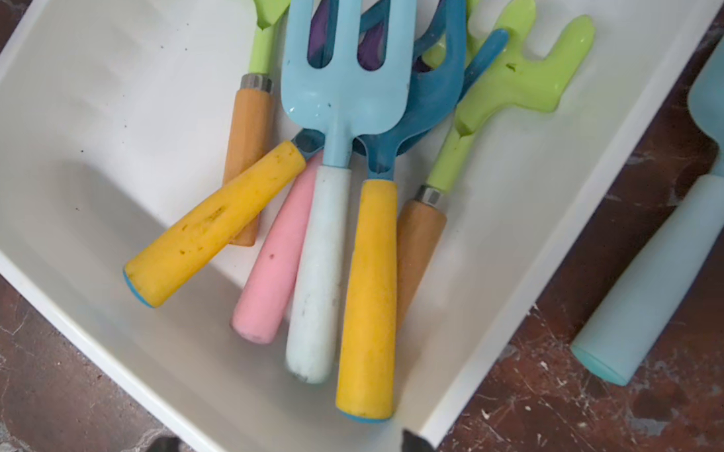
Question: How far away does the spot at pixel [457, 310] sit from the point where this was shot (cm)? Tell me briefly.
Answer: Measured from the camera, the spot at pixel [457, 310] is 22.5 cm away.

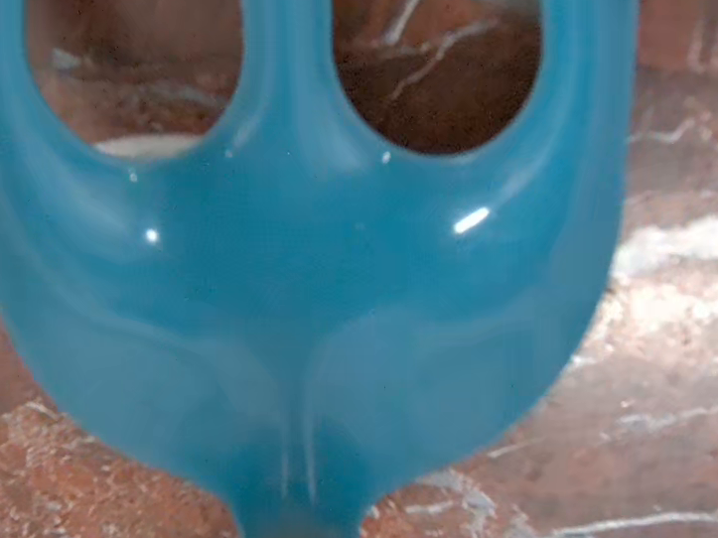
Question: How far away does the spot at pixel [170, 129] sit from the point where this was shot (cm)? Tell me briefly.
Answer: Measured from the camera, the spot at pixel [170, 129] is 8.3 cm away.

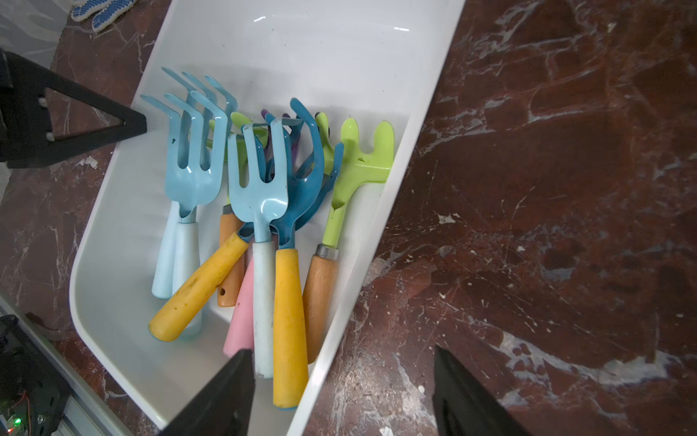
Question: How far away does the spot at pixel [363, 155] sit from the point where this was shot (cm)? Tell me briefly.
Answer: Measured from the camera, the spot at pixel [363, 155] is 20.1 cm away.

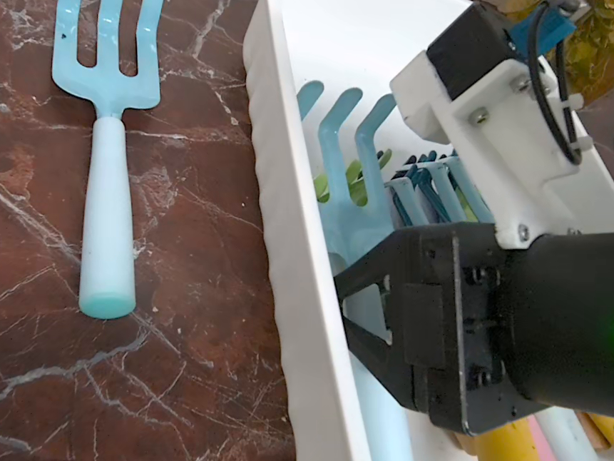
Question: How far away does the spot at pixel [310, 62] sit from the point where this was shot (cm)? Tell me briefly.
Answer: Measured from the camera, the spot at pixel [310, 62] is 38.4 cm away.

